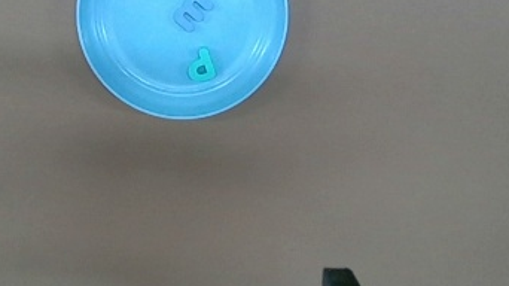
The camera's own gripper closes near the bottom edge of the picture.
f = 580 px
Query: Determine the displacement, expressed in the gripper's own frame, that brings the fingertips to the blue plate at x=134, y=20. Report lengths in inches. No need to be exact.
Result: 2 in to the left, 3 in up, 16 in forward
